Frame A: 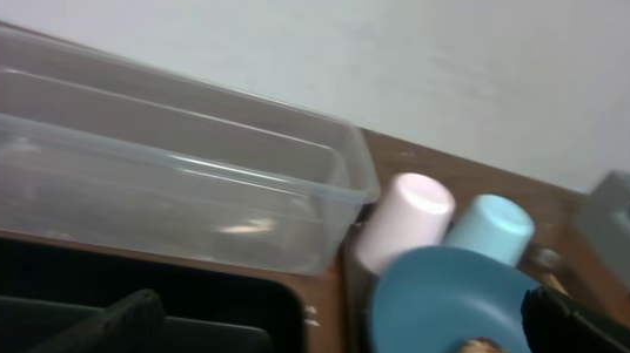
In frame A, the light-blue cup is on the right.
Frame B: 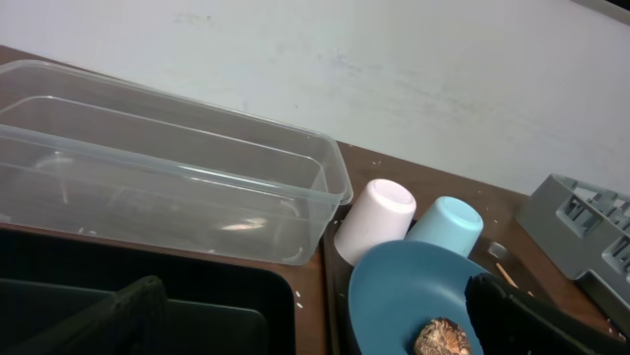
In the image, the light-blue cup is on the right.
